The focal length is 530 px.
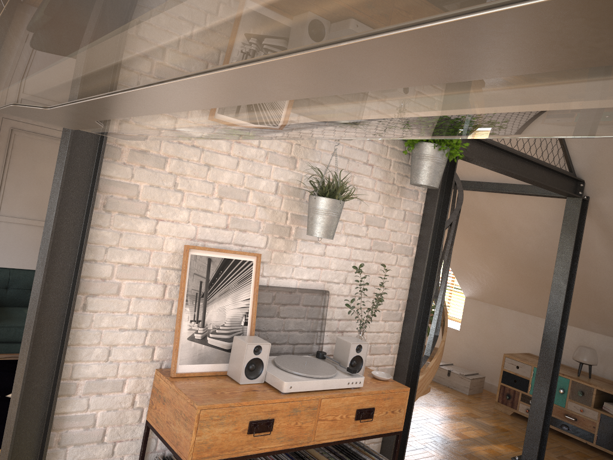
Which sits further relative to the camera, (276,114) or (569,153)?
(569,153)

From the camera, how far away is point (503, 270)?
624 cm

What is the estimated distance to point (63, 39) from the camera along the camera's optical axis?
0.27 meters

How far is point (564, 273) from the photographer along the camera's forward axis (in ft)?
15.0

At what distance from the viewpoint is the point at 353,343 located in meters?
2.80

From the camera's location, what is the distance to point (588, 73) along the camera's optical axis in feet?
0.61

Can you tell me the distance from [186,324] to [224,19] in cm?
233

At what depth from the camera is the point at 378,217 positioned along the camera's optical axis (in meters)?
3.22

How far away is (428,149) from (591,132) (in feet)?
9.47

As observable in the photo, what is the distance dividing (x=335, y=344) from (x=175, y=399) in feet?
3.20

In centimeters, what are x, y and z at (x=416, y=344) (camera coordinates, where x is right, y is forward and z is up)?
(73, 349, -90)

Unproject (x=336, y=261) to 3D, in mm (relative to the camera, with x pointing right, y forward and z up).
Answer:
(170, 3039, -309)

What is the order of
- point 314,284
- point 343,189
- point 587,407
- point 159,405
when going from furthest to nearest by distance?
point 587,407
point 314,284
point 343,189
point 159,405

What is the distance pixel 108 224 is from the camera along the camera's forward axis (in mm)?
2235

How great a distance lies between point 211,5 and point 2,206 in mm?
6908

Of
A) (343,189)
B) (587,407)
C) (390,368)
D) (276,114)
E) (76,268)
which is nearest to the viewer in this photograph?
(276,114)

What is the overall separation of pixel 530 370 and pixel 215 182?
15.6 feet

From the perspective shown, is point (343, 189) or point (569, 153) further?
point (569, 153)

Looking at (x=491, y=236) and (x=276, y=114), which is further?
(x=491, y=236)

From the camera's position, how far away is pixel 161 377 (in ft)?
7.67

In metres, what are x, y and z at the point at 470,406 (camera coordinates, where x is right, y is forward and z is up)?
(1.84, 5.95, -2.24)

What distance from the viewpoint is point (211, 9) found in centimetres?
19

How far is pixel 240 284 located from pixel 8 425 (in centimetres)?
110
